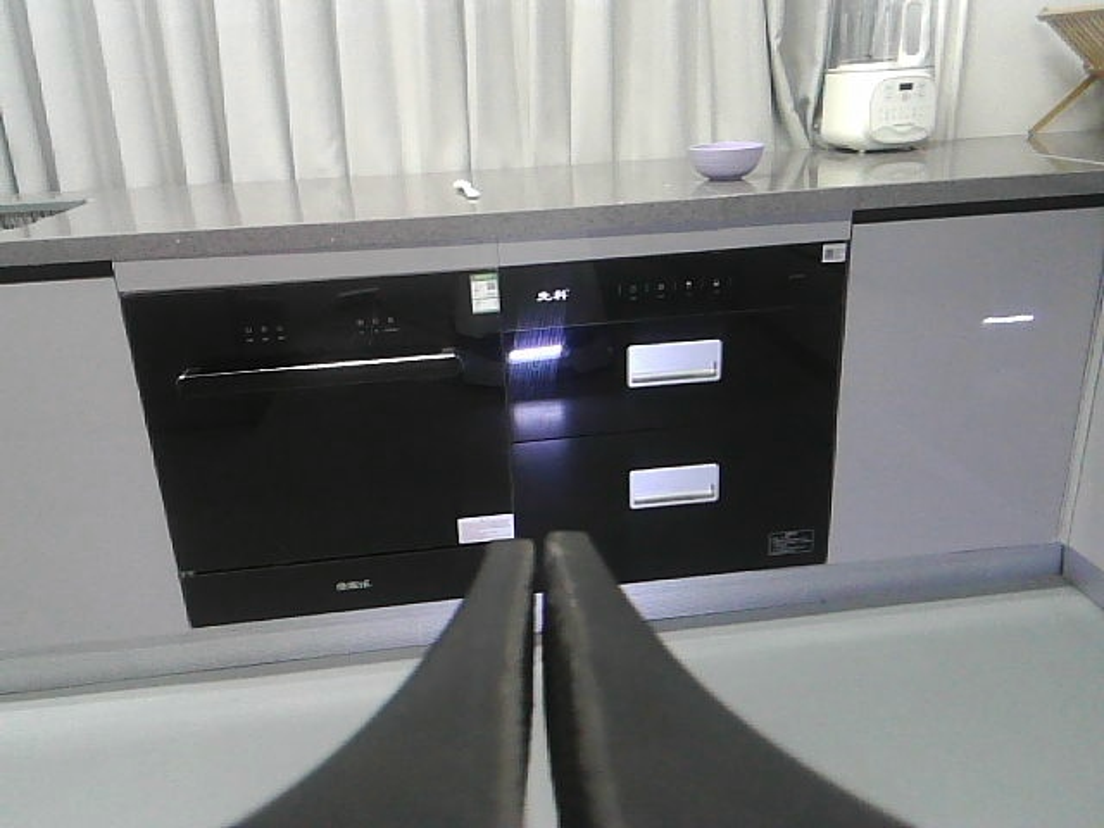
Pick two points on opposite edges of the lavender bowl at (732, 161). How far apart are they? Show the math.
Actual span ~ 11.8 cm
Opposite edges: (692, 161), (758, 161)
Span in the image = 758 - 692 = 66 px
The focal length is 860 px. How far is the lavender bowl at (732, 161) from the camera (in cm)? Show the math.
Distance = focal length * actual span / span in the image = 860 * 11.8 / 66 = 153.8 cm
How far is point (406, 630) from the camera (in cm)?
159.0
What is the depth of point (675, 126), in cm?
190.3
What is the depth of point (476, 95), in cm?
183.9
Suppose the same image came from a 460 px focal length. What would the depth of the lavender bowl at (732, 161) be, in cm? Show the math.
Distance = focal length * actual span / span in the image = 460 * 11.8 / 66 = 82.2 cm
